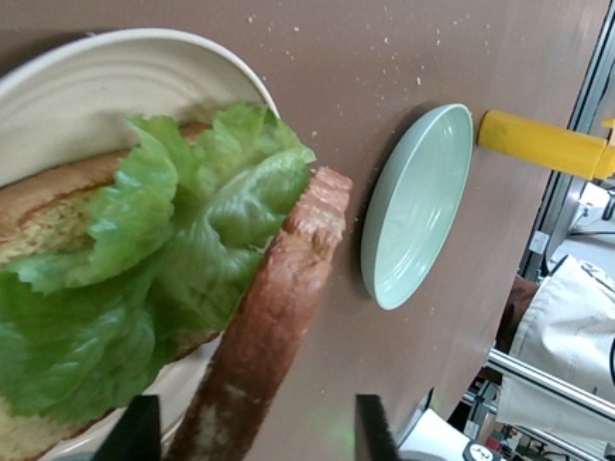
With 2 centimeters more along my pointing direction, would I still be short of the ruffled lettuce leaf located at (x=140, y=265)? yep
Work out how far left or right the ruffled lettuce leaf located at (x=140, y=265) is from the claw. 1.8 inches left, more or less.
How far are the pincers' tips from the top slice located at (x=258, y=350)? The top slice located at (x=258, y=350) is 1.1 inches away.
